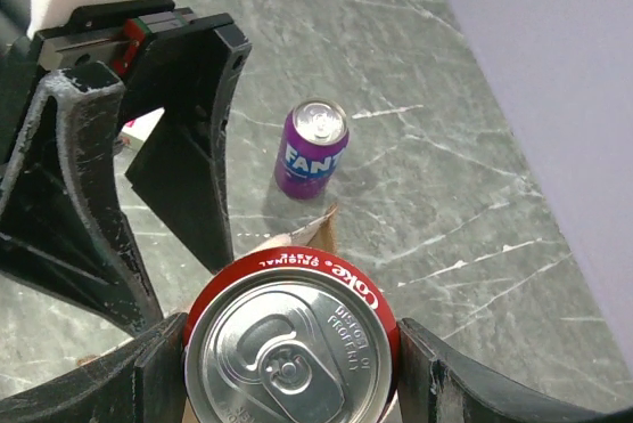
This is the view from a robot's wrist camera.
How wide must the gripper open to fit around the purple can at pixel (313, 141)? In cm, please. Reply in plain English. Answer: Somewhere near 6.0 centimeters.
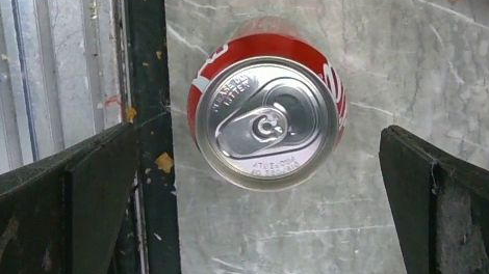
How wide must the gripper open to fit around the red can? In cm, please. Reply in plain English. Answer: Somewhere near 6.1 centimeters.
